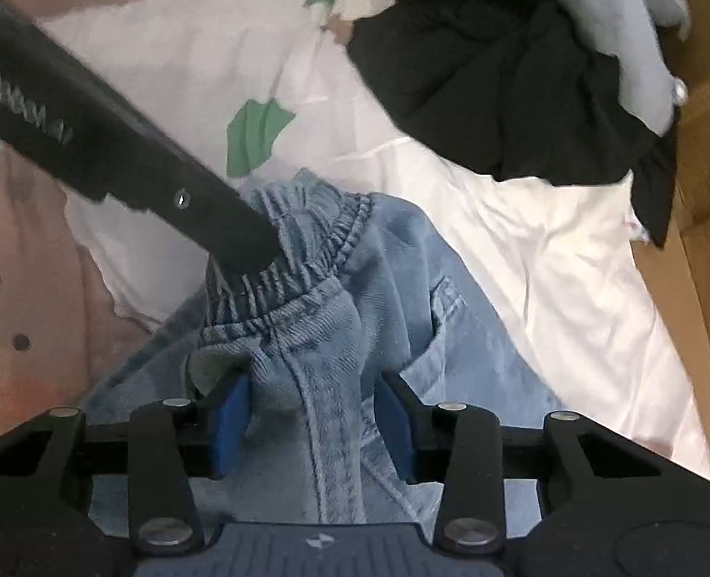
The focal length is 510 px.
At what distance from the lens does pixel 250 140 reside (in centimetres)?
37.2

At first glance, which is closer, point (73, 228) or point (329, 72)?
point (73, 228)

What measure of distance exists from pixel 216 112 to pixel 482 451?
0.381 m

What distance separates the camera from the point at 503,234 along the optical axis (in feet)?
1.378

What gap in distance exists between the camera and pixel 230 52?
42.5 centimetres

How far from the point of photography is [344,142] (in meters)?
0.399

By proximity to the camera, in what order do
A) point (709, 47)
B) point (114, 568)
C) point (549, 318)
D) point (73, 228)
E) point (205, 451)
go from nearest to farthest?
point (114, 568) < point (205, 451) < point (73, 228) < point (549, 318) < point (709, 47)

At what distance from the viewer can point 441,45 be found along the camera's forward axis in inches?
17.24

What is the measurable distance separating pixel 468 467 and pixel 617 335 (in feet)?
1.354

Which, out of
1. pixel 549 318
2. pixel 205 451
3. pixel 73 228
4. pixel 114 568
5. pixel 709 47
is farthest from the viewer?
pixel 709 47

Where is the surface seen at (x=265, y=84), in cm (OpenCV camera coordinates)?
(-7.4, -17.3, 41.8)

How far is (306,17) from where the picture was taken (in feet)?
1.513

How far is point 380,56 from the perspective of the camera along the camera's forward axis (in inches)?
17.54

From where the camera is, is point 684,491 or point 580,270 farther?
point 580,270

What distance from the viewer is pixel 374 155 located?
0.402 metres

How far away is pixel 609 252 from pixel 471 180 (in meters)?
0.158

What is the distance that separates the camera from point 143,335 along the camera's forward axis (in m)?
0.296

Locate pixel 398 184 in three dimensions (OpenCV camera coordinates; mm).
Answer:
(34, -79, 397)

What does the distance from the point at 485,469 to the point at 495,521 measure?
1.4cm

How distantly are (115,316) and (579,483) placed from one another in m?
0.285

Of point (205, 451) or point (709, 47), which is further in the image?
point (709, 47)

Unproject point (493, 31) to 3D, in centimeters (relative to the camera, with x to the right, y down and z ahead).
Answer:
(13.4, -23.8, 43.6)

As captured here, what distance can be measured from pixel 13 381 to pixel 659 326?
54.0 centimetres
